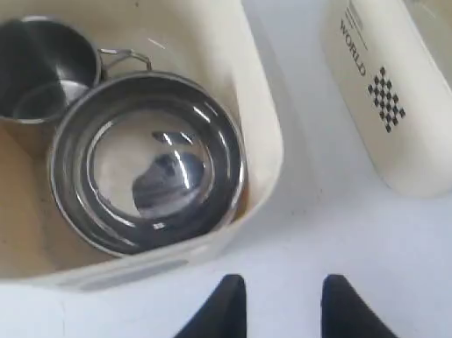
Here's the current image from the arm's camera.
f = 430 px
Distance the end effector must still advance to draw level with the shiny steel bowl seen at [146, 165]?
6.4 inches
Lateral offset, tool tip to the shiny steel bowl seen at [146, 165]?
3.4 inches left
